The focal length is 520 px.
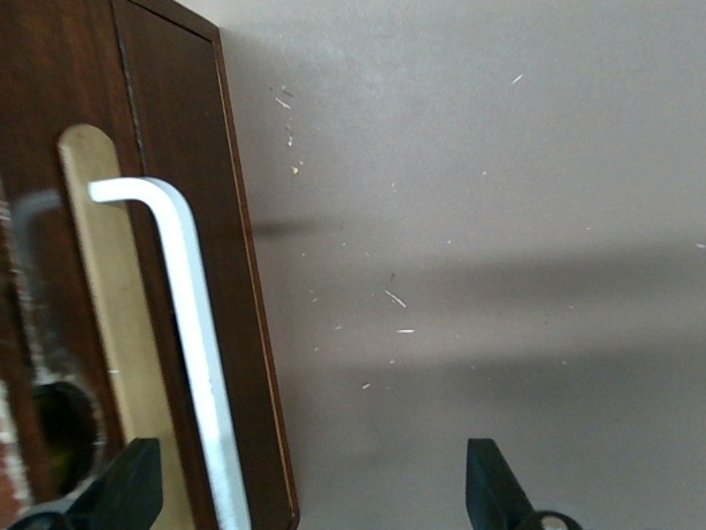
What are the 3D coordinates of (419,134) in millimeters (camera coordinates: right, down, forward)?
(40, -78, 312)

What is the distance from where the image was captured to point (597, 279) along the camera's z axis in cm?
31.2

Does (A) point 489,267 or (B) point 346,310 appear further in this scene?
(B) point 346,310

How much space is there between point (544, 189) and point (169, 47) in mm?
220

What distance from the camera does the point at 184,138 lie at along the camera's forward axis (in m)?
0.27

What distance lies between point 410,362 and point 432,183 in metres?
0.12

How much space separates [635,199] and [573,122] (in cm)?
5.7

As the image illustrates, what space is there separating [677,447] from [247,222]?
305mm

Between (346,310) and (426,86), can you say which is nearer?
(426,86)

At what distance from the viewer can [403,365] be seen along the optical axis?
0.34 metres

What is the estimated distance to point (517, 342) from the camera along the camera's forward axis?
0.33 metres

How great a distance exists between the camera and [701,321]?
306 mm

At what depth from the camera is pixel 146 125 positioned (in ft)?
0.75

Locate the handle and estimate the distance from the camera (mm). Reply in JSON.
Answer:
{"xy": [189, 337], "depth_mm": 187}

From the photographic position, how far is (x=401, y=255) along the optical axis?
32.9cm

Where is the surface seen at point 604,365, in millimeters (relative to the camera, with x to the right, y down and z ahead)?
(155, 62, 321)

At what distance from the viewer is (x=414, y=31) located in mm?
301

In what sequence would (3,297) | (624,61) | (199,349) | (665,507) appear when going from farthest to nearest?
(665,507) → (624,61) → (199,349) → (3,297)
